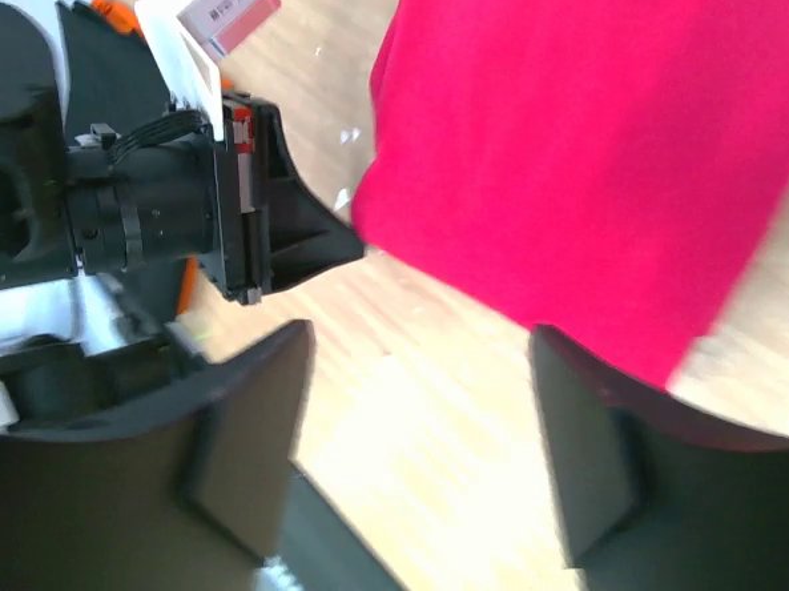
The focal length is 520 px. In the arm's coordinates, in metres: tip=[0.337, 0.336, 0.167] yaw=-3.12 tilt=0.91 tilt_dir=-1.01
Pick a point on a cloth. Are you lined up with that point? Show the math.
Cloth: at (599, 121)
Going straight down, the gripper lands at: (567, 279)
Offset right in the picture ≈ 0.015 m
Offset up in the picture ≈ 0.075 m
Picture right, in the arm's axes = (cos(yaw), sin(yaw)) = (cos(-3.12), sin(-3.12)) = (-1.000, -0.022)
Picture up, in the arm's axes = (-sin(yaw), cos(yaw)) = (0.022, -1.000)
Move = offset right · picture right + offset up · picture up = 0.015 · (-1.000, -0.022) + 0.075 · (0.022, -1.000) = (-0.013, -0.075) m
Goal = tip + move = (0.337, 0.336) + (-0.013, -0.075) = (0.324, 0.261) m
Distance to move = √((-0.013)² + (-0.075)²) = 0.076 m
Lined up (within 0.02 m)? 0.076 ≥ 0.02, so no
